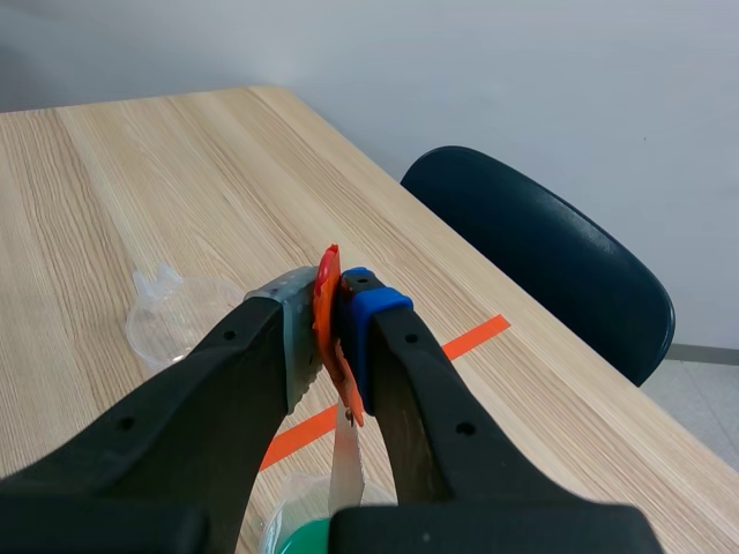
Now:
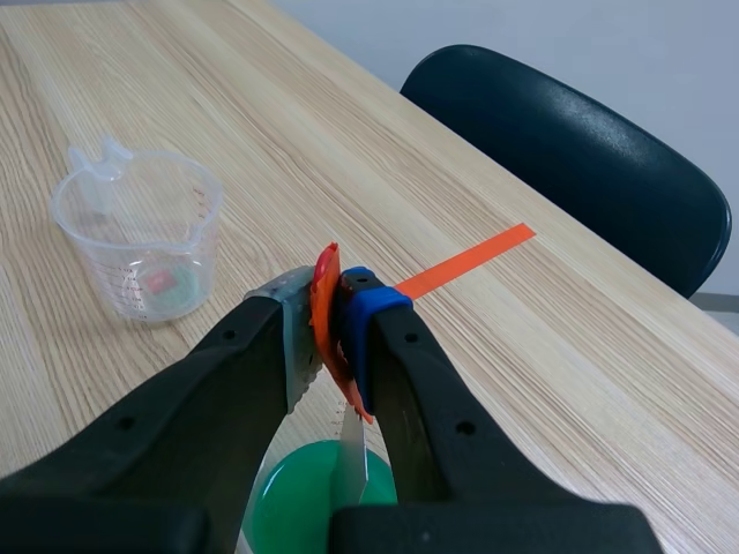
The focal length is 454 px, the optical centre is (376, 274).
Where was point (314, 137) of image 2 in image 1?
[325, 233]
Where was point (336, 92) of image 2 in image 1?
[345, 186]
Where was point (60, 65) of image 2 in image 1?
[113, 165]
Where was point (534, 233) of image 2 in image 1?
[509, 324]
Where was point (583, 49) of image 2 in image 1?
[570, 131]
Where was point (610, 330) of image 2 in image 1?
[567, 417]
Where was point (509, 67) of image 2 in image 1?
[495, 169]
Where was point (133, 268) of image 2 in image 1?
hidden
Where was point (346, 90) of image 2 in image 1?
[354, 183]
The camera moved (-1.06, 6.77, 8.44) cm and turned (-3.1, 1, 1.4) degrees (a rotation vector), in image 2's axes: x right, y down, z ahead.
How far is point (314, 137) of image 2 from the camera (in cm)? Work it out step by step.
Same point in image 1: (325, 233)
Lens distortion: small
Corrected for the turn = (325, 233) rotated by (3.1, -1, -1.4) degrees = (315, 209)
Shift in y = 209 - 137 = 72 px
Pixels from centre = 209 - 274 = -65 px
Depth = (focal length × move down - pixels from centre × move ahead) / shift = (454 × 6.77 - (-65) × 8.44) / 72 = (3073.58 - (-548.6)) / 72 = 3622.18 / 72 = 50.3 cm
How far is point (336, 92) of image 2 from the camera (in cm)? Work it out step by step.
Same point in image 1: (345, 186)
Lens distortion: small
Corrected for the turn = (345, 186) rotated by (3.1, -1, -1.4) degrees = (334, 161)
Shift in y = 161 - 92 = 69 px
Pixels from centre = 161 - 274 = -113 px
Depth = (focal length × move down - pixels from centre × move ahead) / shift = (454 × 6.77 - (-113) × 8.44) / 69 = (3073.58 - (-953.72)) / 69 = 4027.3 / 69 = 58.4 cm
